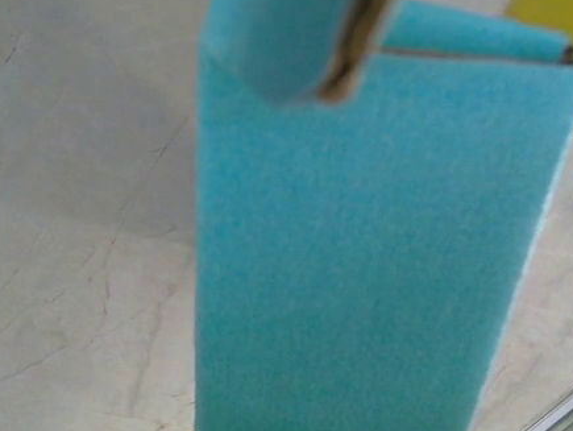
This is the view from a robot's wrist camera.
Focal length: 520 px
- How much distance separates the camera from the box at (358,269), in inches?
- 1.9 inches, roughly.
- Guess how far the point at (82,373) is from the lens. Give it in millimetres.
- The point at (82,373) sits about 267 millimetres away.
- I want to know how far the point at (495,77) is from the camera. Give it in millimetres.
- It's 43 millimetres away.
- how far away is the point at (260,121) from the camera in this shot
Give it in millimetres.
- Roughly 45 millimetres from the viewpoint.
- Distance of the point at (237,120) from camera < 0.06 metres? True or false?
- true
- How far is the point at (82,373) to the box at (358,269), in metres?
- The distance is about 0.258 metres.
